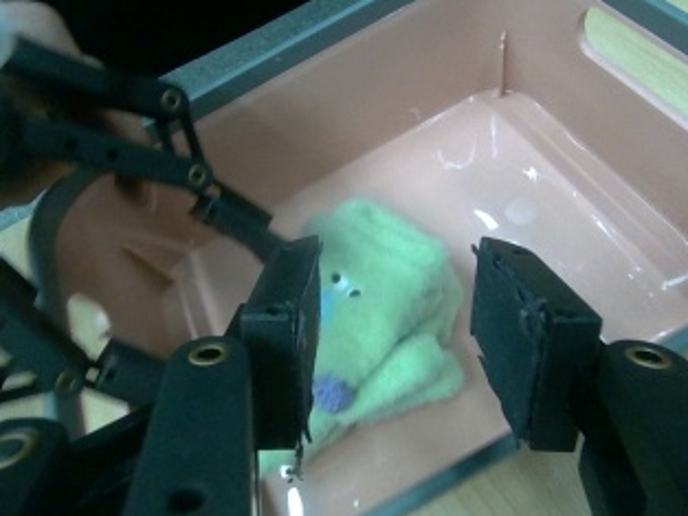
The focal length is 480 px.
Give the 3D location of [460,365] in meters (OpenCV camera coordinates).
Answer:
(0.053, 0.049, 0.215)

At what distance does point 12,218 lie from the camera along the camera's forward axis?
339 millimetres

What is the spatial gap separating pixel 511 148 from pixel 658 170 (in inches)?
2.96

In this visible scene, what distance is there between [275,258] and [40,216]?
16.7 cm

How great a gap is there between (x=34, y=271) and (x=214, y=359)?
16.8 cm

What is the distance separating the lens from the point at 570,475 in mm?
188

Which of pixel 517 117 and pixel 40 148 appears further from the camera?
pixel 517 117

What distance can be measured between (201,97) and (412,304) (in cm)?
13.7

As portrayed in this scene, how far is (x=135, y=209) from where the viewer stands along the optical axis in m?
0.249

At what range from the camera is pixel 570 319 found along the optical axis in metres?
0.072

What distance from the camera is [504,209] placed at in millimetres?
250

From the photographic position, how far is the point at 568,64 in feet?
0.761

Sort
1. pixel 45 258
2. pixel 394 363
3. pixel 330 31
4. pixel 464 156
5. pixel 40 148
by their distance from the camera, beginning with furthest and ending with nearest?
pixel 464 156 > pixel 330 31 > pixel 45 258 > pixel 394 363 > pixel 40 148

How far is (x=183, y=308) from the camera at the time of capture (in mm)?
271

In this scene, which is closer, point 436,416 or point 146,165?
point 146,165

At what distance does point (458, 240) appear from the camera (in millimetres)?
249

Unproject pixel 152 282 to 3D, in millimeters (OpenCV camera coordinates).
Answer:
(-107, 14, 268)

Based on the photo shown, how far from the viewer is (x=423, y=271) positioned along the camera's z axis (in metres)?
0.188

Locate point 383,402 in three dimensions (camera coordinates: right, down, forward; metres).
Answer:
(0.015, 0.056, 0.183)

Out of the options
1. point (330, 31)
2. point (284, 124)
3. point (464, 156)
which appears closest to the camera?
point (330, 31)

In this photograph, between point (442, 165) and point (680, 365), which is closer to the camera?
point (680, 365)

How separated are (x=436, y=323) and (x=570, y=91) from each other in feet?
0.472

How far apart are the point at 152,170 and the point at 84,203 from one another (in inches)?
4.45
